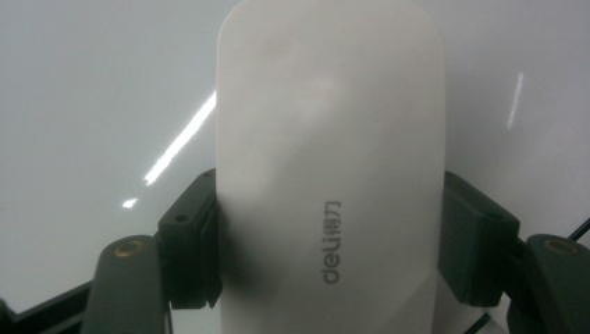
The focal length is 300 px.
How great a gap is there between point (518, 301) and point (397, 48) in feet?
0.214

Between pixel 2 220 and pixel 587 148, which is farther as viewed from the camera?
pixel 2 220

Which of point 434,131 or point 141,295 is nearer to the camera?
point 141,295

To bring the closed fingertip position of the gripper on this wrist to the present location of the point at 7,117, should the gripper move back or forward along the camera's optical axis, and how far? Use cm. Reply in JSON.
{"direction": "forward", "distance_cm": 4.6}

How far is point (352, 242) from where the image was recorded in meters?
0.082

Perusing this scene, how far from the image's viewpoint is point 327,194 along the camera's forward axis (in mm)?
82

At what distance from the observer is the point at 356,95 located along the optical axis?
0.265ft

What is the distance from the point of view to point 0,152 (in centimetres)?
15.8

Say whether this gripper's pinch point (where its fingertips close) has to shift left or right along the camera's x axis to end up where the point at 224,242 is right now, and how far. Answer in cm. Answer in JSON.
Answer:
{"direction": "left", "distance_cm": 2.9}

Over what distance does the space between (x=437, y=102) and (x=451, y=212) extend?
0.029m

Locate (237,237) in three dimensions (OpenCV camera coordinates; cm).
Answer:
(-1.6, 1.9, 8.3)

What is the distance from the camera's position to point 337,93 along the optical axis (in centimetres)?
8.1

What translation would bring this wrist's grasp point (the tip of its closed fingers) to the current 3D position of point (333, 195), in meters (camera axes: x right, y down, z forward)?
(0.001, 0.000, -0.032)

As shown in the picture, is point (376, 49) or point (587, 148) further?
point (587, 148)

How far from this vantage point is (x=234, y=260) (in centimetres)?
8.3

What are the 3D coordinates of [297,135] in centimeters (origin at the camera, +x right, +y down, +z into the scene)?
(0.0, -0.8, 8.1)

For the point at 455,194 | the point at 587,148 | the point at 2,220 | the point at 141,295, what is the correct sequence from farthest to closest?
the point at 2,220, the point at 587,148, the point at 455,194, the point at 141,295

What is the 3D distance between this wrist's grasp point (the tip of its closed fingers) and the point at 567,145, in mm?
101

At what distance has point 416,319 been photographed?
83mm

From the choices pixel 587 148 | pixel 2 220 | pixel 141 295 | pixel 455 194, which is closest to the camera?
pixel 141 295

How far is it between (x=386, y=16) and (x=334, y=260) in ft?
0.220

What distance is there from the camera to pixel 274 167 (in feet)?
0.268

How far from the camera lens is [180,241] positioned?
2.71 inches

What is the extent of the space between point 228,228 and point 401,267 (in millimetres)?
49

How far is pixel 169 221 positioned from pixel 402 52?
0.239 feet

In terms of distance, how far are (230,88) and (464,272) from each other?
7.4 cm

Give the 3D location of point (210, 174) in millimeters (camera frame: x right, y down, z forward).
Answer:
(-27, 2, 95)
